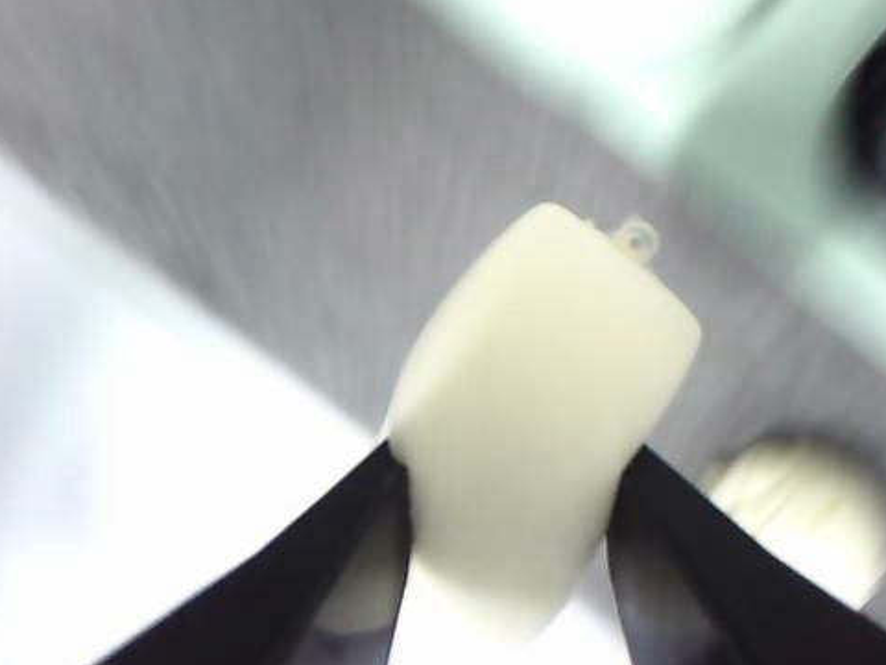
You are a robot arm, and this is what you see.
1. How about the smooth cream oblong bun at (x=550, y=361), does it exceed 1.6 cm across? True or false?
true
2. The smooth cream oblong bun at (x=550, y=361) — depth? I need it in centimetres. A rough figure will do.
approximately 10 cm
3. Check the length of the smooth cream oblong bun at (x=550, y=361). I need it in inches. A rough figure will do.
approximately 2 in
